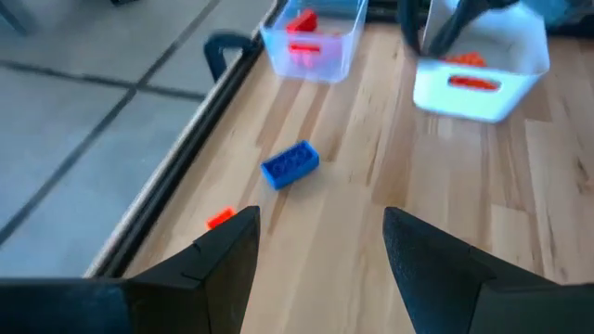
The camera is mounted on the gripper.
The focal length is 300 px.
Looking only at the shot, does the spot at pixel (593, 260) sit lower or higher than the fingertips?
lower
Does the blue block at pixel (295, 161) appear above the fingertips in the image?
yes
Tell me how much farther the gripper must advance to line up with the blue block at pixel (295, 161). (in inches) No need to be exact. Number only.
10
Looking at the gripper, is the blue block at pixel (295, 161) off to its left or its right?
left
